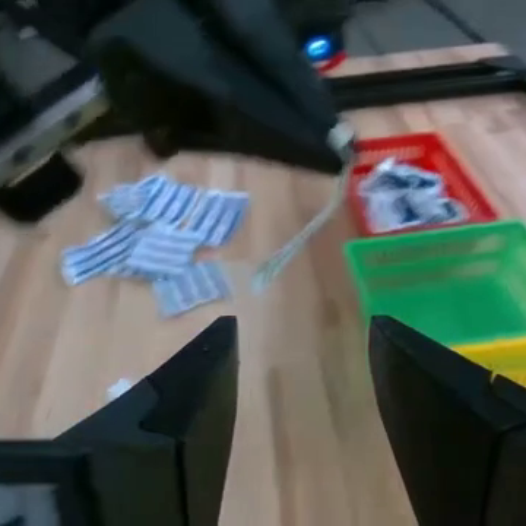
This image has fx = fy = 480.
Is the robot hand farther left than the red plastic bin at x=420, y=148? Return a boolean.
True
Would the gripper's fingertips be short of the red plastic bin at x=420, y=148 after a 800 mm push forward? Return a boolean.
False
